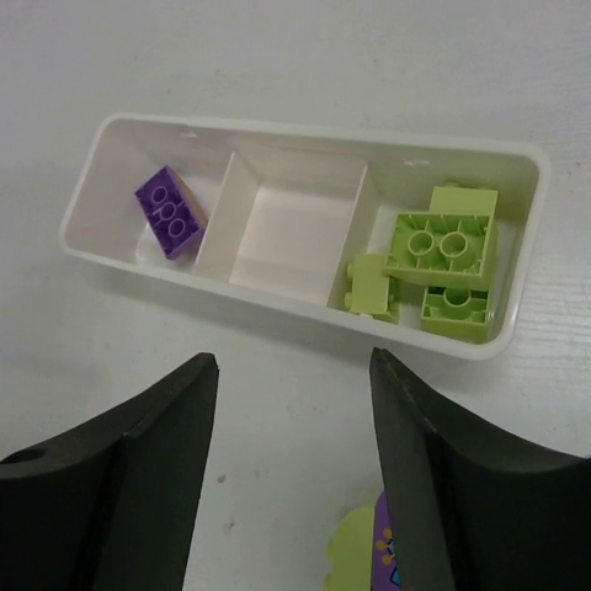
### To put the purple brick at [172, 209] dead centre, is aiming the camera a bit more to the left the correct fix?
Yes

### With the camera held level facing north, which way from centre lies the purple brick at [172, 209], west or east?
West

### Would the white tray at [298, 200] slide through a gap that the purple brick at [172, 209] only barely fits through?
No

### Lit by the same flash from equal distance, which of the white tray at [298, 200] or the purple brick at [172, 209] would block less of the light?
The purple brick

